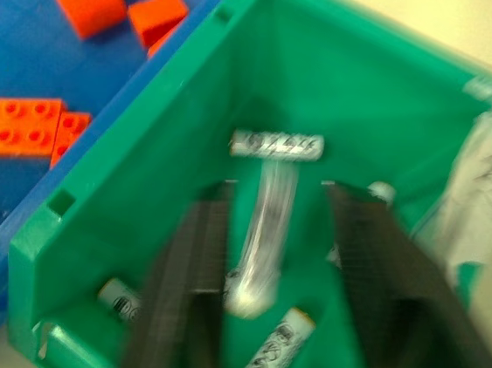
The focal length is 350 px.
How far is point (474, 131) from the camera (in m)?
0.125
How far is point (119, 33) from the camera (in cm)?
21.6
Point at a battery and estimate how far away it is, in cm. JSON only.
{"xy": [281, 345], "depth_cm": 15.6}
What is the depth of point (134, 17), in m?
0.201
